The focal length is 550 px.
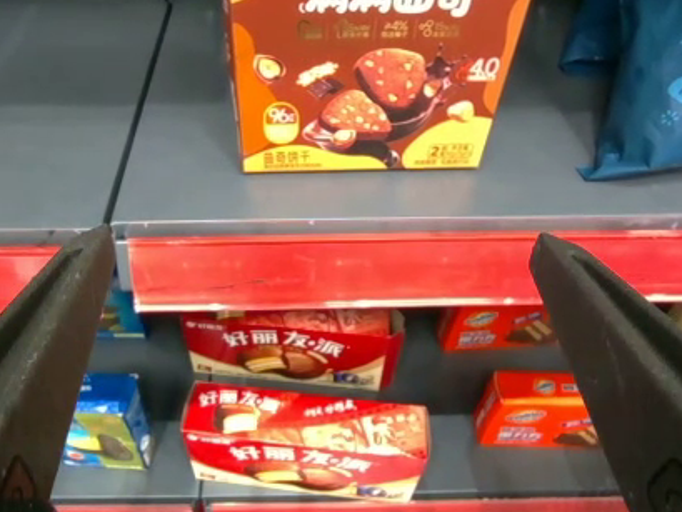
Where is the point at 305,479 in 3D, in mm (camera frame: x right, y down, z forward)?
(-37, 229, 552)

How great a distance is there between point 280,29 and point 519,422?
1.608 ft

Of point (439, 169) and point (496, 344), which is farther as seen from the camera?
point (496, 344)

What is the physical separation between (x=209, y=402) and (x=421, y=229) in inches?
13.23

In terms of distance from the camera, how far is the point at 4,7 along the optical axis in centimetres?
45.9

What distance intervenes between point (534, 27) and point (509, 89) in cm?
10.9

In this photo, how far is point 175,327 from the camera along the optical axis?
27.96 inches

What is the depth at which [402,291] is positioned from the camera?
29.6 cm

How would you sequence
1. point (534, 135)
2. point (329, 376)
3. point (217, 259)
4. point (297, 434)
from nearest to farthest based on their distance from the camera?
point (217, 259)
point (534, 135)
point (297, 434)
point (329, 376)

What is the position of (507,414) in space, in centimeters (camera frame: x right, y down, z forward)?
(17.1, 16.5, 58.1)

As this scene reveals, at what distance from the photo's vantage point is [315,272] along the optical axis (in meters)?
0.288

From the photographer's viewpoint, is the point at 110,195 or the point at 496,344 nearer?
the point at 110,195

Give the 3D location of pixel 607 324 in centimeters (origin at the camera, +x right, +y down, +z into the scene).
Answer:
(4.5, 1.2, 9.8)

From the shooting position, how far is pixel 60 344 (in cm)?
8.8

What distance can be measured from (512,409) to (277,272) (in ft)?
1.262

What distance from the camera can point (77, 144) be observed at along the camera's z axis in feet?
1.060

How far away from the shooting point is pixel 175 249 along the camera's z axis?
0.903 feet

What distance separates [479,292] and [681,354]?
0.211 meters

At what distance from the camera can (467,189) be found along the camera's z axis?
1.010 feet

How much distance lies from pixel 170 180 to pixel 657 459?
270 millimetres

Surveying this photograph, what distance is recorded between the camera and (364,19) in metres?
0.249

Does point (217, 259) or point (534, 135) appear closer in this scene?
point (217, 259)

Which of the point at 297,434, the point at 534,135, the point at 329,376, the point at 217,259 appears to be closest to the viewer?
the point at 217,259
